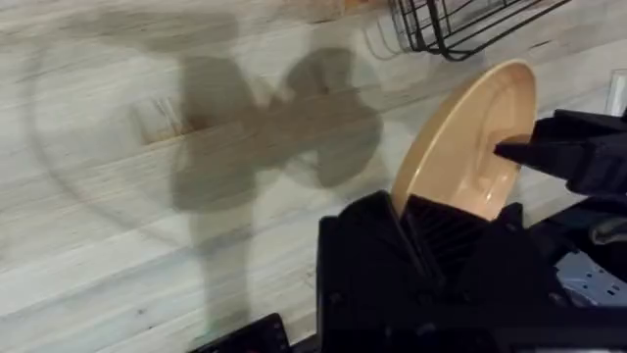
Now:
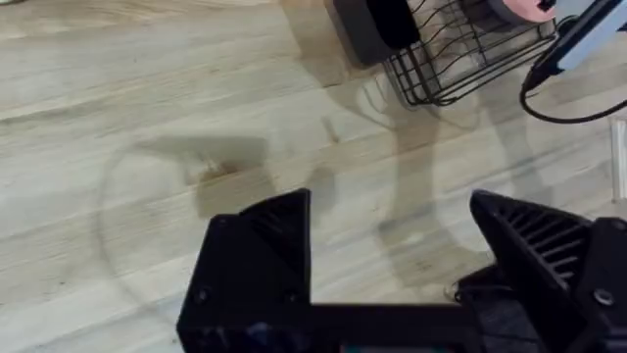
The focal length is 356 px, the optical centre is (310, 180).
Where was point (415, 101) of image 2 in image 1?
[420, 46]
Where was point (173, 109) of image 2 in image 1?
[121, 46]
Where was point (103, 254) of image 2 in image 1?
[46, 226]
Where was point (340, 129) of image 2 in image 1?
[331, 78]
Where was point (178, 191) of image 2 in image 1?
[135, 152]
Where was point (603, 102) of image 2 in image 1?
[612, 53]
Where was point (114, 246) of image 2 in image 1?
[59, 217]
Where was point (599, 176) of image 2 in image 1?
hidden
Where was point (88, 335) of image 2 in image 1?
[39, 313]
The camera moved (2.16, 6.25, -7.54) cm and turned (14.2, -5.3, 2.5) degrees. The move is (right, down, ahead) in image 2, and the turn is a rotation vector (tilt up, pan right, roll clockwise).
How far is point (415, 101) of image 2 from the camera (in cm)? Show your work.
Same point in image 1: (420, 46)
Lens distortion: small
With the camera's turn undone = (420, 46) rotated by (-14.2, 5.3, -2.5) degrees = (445, 132)
Disparity in y = 132 - 101 = 31 px
Pixels from centre = 132 - 180 = -48 px
Depth = (focal length * move down - pixels from centre * move ahead) / disparity = (356 * 6.25 - (-48) * (-7.54)) / 31 = (2225 - 361.92) / 31 = 1863.08 / 31 = 60.1 cm
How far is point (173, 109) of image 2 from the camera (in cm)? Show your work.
Same point in image 1: (121, 46)
Lens distortion: small
With the camera's turn undone = (121, 46) rotated by (-14.2, 5.3, -2.5) degrees = (167, 150)
Disparity in y = 150 - 109 = 41 px
Pixels from centre = 150 - 180 = -30 px
Depth = (focal length * move down - pixels from centre * move ahead) / disparity = (356 * 6.25 - (-30) * (-7.54)) / 41 = (2225 - 226.2) / 41 = 1998.8 / 41 = 48.8 cm
